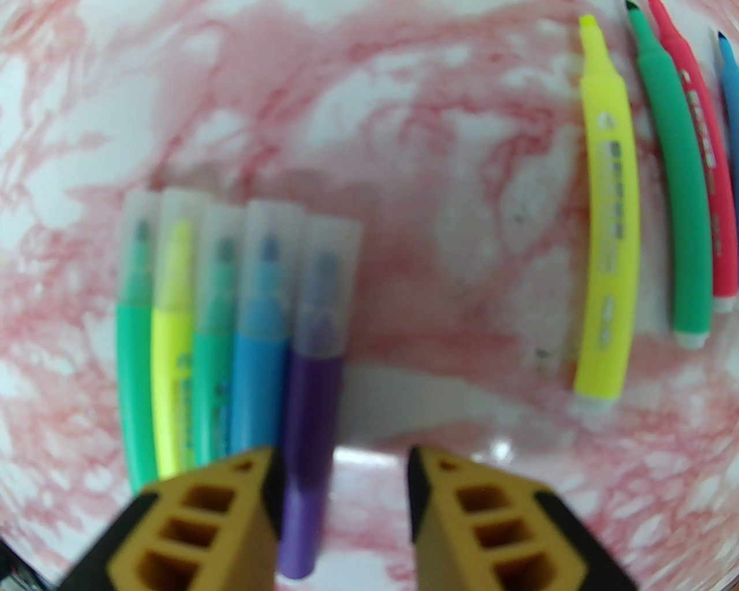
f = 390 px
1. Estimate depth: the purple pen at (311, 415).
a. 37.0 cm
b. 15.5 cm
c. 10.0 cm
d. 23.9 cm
c.
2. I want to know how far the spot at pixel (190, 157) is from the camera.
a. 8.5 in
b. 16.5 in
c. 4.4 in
c.
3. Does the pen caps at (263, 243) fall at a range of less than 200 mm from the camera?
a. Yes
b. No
a.
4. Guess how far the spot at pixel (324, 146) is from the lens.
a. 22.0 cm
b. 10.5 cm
b.
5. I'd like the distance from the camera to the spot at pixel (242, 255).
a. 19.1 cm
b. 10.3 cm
b.
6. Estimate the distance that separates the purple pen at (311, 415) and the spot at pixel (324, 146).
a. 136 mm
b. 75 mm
b.
